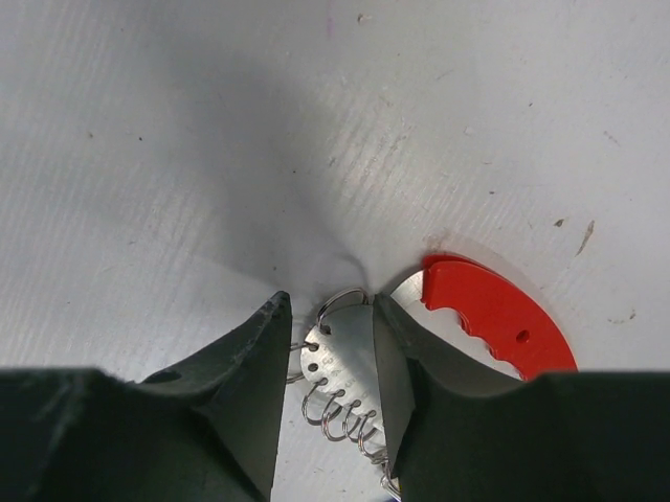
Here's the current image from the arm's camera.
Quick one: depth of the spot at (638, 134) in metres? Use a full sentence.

The camera sees the spot at (638, 134) at a depth of 0.156 meters.

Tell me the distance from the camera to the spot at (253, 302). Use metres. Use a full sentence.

The distance between the camera and the spot at (253, 302) comes out to 0.153 meters.

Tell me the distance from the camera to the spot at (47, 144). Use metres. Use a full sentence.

In this image, the depth of the spot at (47, 144) is roughly 0.120 meters.

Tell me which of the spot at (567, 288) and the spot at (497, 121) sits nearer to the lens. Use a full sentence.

Of the spot at (567, 288) and the spot at (497, 121), the camera is closer to the spot at (497, 121).

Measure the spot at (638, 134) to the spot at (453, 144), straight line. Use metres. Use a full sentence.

The straight-line distance between the spot at (638, 134) and the spot at (453, 144) is 0.077 meters.

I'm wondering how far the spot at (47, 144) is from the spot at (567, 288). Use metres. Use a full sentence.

A string stretched from the spot at (567, 288) to the spot at (47, 144) would measure 0.203 meters.

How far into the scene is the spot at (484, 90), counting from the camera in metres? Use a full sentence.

The camera sees the spot at (484, 90) at a depth of 0.139 meters.

